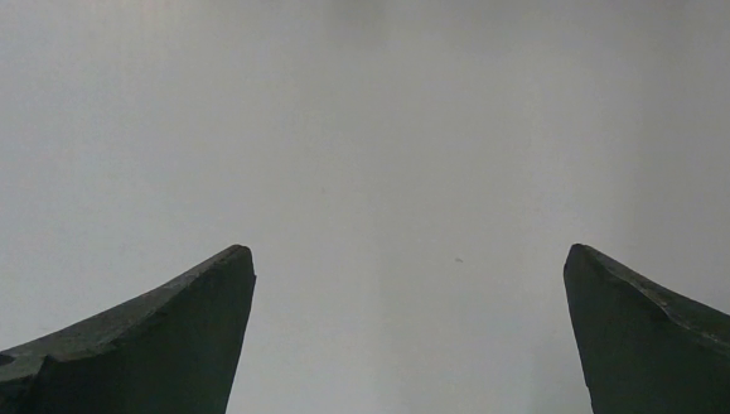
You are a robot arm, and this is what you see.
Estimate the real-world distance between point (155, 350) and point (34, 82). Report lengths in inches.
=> Roughly 8.4 inches.
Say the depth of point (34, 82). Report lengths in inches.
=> Roughly 10.1 inches.
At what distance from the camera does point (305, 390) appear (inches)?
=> Roughly 9.9 inches.
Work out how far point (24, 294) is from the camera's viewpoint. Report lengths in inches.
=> Roughly 10.6 inches.
